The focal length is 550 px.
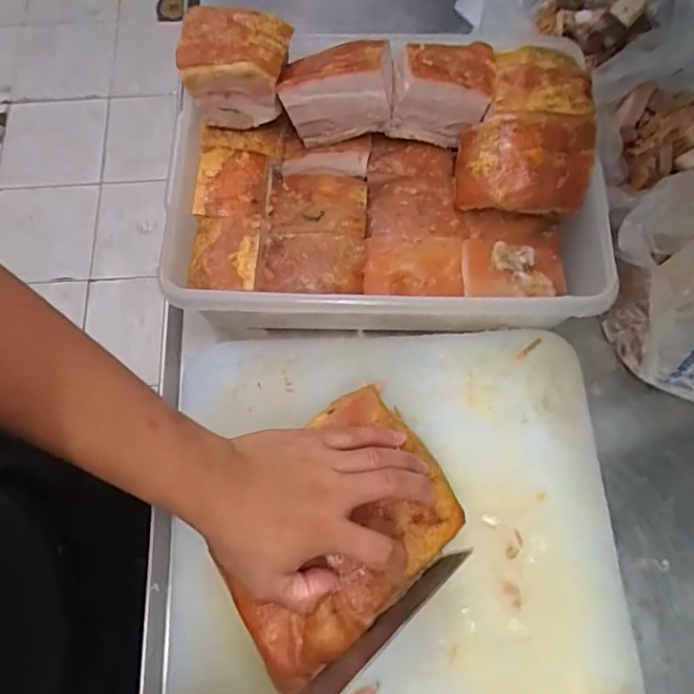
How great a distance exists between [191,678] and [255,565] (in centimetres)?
13.4

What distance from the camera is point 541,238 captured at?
49.2 cm

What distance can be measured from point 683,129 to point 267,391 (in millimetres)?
449

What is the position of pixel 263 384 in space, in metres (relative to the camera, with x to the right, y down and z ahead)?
(-0.072, 0.032, 0.474)

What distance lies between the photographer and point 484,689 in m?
0.402

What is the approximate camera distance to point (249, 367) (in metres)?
0.479

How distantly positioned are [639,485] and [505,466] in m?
0.129

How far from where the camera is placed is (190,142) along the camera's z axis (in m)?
0.490

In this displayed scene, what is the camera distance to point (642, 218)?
363 mm

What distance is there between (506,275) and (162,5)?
1.828 meters

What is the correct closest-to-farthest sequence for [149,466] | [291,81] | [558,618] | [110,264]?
[149,466] < [558,618] < [291,81] < [110,264]

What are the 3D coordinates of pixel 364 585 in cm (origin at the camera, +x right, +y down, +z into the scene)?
(1.2, 16.3, 37.8)

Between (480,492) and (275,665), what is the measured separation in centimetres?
19.9

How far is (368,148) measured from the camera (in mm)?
506

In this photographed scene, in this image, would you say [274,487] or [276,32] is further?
[276,32]

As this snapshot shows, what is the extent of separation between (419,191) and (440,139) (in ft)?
0.183

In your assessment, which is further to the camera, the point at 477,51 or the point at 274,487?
the point at 477,51

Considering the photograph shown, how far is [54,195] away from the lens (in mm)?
1580

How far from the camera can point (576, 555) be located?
0.426m

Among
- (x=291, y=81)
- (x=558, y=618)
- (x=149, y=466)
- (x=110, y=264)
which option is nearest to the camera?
(x=149, y=466)

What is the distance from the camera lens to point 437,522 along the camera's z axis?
1.298ft

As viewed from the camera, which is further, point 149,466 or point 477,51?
point 477,51

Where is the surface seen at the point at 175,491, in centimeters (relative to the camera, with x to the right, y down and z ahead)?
(-10.4, 8.8, 33.5)
